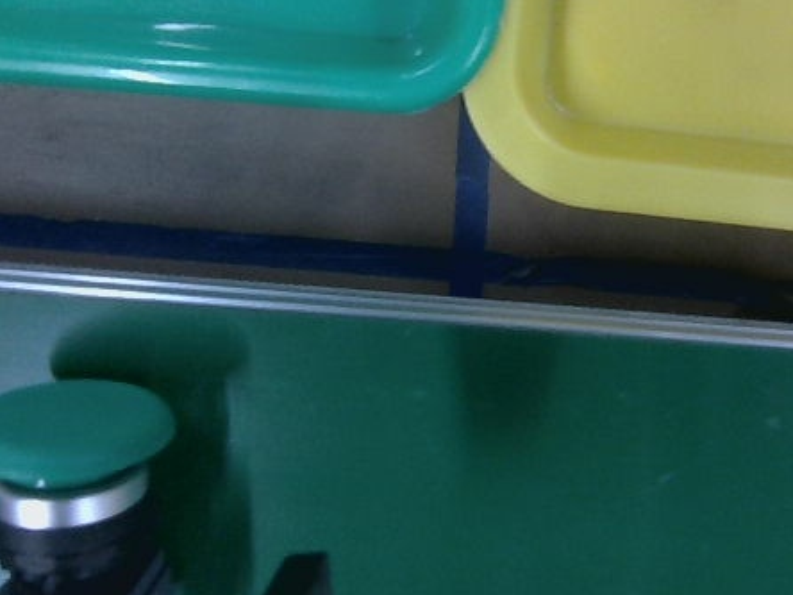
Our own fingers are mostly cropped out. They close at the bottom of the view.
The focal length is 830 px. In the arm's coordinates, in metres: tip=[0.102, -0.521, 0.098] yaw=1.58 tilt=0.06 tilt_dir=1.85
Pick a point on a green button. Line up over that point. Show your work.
Green button: at (61, 433)
Where the gripper would land: (560, 505)
Error right in the picture ≈ -0.103 m
Error up in the picture ≈ 0.026 m
Picture right, in the arm's axes = (cos(yaw), sin(yaw)) = (cos(1.58), sin(1.58)) = (-0.009, 1.000)
Picture up, in the arm's axes = (-sin(yaw), cos(yaw)) = (-1.000, -0.009)
Move = error right × picture right + error up × picture up = -0.103 × (-0.009, 1.000) + 0.026 × (-1.000, -0.009) = (-0.025, -0.103) m
Goal = tip + move = (0.102, -0.521) + (-0.025, -0.103) = (0.077, -0.624) m
Distance to move = √((-0.025)² + (-0.103)²) = 0.106 m
Lined up already (within 0.02 m)? 0.106 ≥ 0.02, so no
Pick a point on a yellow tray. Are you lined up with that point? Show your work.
Yellow tray: at (729, 52)
Where the gripper would land: (560, 505)
Error right in the picture ≈ 0.058 m
Error up in the picture ≈ 0.111 m
Picture right, in the arm's axes = (cos(yaw), sin(yaw)) = (cos(1.58), sin(1.58)) = (-0.009, 1.000)
Picture up, in the arm's axes = (-sin(yaw), cos(yaw)) = (-1.000, -0.009)
Move = error right × picture right + error up × picture up = 0.058 × (-0.009, 1.000) + 0.111 × (-1.000, -0.009) = (-0.112, 0.057) m
Goal = tip + move = (0.102, -0.521) + (-0.112, 0.057) = (-0.010, -0.464) m
Distance to move = √((-0.112)² + 0.057²) = 0.126 m
Lined up (within 0.02 m)? 0.126 ≥ 0.02, so no
